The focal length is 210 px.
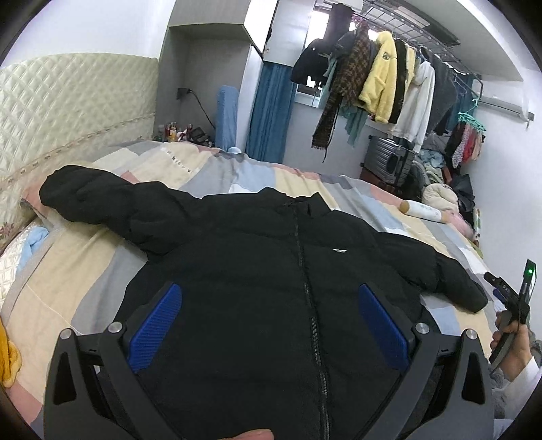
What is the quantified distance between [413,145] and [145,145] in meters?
1.64

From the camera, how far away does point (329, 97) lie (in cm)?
122.5

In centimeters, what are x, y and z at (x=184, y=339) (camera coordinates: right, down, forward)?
(-10.4, 14.5, 21.3)

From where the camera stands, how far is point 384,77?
3.060ft

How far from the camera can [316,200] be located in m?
0.59

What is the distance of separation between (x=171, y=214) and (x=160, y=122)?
3.360ft

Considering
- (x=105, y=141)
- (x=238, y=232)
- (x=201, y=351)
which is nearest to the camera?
(x=201, y=351)

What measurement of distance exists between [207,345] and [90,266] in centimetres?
26.6

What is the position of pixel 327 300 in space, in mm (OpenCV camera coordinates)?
(96, 126, 316)

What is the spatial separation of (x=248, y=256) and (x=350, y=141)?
5.395 ft

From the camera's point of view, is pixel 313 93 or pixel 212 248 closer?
pixel 212 248

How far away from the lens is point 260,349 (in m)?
0.22

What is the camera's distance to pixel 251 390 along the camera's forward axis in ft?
0.56

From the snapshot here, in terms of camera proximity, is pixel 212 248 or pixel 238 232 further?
pixel 238 232

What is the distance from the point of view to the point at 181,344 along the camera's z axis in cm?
20.7

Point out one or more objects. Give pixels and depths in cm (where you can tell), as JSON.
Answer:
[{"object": "black jacket", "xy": [257, 271], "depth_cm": 34.1}, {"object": "bed", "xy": [85, 257]}, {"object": "grey suitcase", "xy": [390, 159], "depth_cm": 166.0}, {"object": "quilted headboard", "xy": [68, 108]}, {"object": "zip", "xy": [307, 288], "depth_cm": 33.2}]

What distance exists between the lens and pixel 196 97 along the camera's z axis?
1196 mm

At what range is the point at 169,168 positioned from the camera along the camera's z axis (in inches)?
25.19
